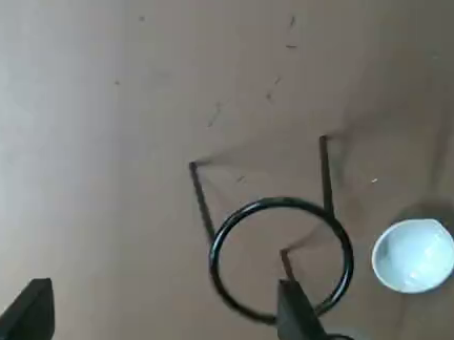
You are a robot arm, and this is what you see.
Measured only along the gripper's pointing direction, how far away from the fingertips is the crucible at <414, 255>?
Approx. 17.9 cm
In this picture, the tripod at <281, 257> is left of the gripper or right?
Right
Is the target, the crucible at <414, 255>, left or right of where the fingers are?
Right
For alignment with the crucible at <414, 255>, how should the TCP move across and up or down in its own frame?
Right by 19.6 cm and down by 6.0 cm
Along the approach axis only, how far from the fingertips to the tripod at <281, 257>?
Approx. 20.2 cm
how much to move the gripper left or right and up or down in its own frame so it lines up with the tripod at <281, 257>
Right by 8.9 cm and down by 7.1 cm
